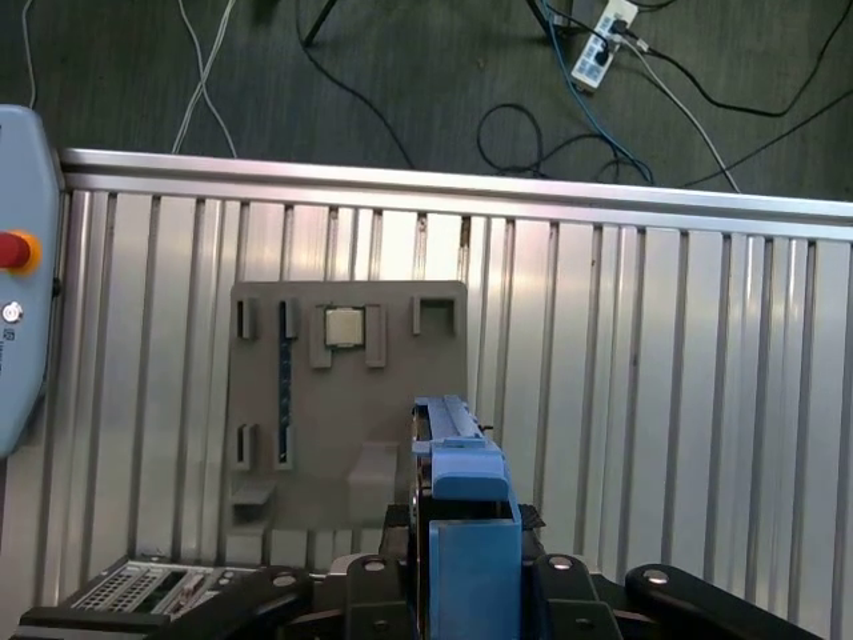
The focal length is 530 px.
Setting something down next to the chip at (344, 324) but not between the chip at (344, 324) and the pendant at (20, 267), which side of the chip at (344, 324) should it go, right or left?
right
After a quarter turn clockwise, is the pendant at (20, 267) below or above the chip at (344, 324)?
above
